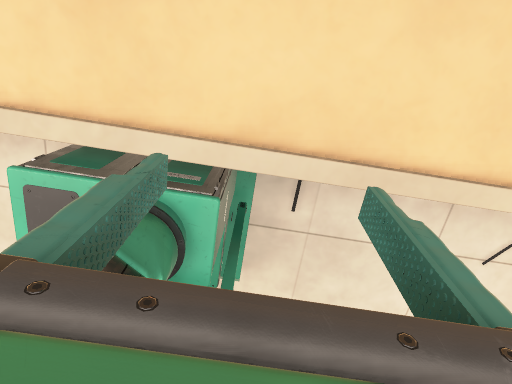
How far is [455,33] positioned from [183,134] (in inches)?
17.61

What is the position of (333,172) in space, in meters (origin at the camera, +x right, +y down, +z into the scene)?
(0.132, -0.033, 0.539)

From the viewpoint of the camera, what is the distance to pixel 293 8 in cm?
46.6

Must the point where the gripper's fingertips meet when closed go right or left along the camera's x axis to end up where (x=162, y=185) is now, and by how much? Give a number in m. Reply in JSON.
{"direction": "left", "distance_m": 0.064}

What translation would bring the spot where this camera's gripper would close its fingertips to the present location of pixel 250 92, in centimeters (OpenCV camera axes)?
(-1.5, -15.8, 30.5)

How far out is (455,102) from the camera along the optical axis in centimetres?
50.6

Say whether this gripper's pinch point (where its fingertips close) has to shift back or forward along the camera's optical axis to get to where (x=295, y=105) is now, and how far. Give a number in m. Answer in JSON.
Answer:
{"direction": "forward", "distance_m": 0.310}

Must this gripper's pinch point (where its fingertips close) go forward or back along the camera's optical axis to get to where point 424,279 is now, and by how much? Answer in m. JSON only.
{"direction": "back", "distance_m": 0.081}

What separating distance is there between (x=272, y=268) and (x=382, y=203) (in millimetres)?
1439

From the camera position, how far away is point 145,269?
503 mm

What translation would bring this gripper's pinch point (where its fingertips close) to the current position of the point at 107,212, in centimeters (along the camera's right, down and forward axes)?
(-6.5, 1.1, -8.3)

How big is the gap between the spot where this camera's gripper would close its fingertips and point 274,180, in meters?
1.191

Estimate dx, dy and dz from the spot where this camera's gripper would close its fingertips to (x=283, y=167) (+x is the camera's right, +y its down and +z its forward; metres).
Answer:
(0.040, -0.039, 0.331)

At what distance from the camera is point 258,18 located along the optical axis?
0.473 m

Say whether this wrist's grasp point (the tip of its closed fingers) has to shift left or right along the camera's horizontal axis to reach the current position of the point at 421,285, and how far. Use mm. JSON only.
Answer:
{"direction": "right", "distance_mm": 61}

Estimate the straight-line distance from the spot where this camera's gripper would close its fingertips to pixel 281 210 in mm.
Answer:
1249

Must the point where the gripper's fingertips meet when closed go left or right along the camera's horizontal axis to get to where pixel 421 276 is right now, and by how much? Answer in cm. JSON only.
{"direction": "right", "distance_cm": 6.1}

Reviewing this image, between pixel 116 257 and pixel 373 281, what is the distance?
1.411 meters

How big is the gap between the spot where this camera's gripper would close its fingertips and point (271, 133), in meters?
0.342

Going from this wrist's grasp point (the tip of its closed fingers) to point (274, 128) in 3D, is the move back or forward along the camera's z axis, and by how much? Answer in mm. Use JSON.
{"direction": "forward", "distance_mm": 325}
